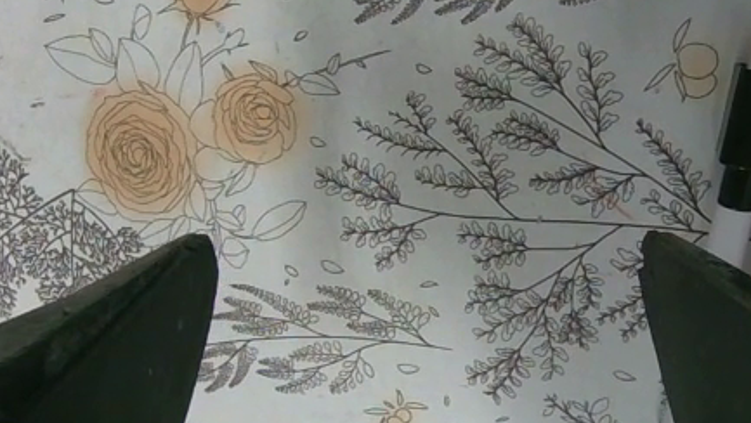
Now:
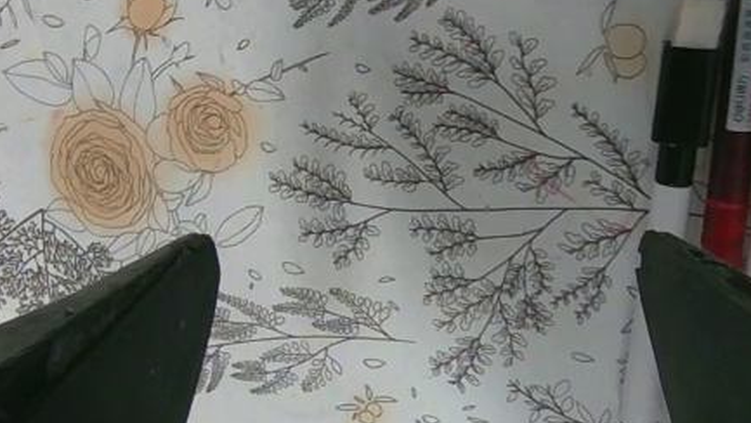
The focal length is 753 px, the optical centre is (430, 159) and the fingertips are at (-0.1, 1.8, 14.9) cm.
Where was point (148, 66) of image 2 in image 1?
[198, 51]
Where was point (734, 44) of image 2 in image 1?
out of view
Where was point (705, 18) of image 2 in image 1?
out of view
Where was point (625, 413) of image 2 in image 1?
out of view
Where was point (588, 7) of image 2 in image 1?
[662, 24]
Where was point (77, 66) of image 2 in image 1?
[123, 45]
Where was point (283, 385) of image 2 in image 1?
[311, 385]
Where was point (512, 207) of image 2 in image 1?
[566, 219]
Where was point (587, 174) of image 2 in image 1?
[646, 191]
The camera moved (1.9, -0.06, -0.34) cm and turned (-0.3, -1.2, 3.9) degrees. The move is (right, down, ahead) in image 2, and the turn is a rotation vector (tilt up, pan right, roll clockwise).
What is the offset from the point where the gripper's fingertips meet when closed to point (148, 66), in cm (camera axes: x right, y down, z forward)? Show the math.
Same point in image 1: (198, 51)
Lens distortion: small
Without the rotation = (198, 51) rotated by (0.3, 1.2, -3.9) degrees = (208, 63)
Parallax in x = 208 − 148 = 60 px
Pixels from centre = 208 − 430 = -222 px
Depth = (focal length × move right − pixels from centre × move ahead) ÷ parallax = (753 × 1.9 − (-222) × (-0.34)) ÷ 60 = (1430.7 − 75.48) ÷ 60 = 1355.22 ÷ 60 = 22.6 cm
Right of the camera = (x − centre x) × depth ÷ focal length = (148 − 430) × 22.6 ÷ 753 = -8.5 cm
Down from the camera = (y − centre y) × depth ÷ focal length = (66 − 159) × 22.6 ÷ 753 = -2.8 cm
Offset = (right, down, depth) − fingertips = (-8.5, -2.8, 22.6) − (-0.1, 1.8, 14.9) = (-8.4, -4.6, 7.7) cm
Between the fingers? no
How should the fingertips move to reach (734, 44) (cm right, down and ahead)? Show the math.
Same point in image 1: out of view, so can't triangulate
Depth ≈ 16.8 cm
Right of the camera = (x − centre x) × depth ÷ focal length = (734 − 430) × 16.8 ÷ 753 = 6.8 cm
Down from the camera = (y − centre y) × depth ÷ focal length = (44 − 159) × 16.8 ÷ 753 = -2.6 cm
Offset = (right, down, depth) − fingertips = (6.8, -2.6, 16.8) − (-0.1, 1.8, 14.9) = (6.9, -4.4, 1.9) cm
Between the fingers? no
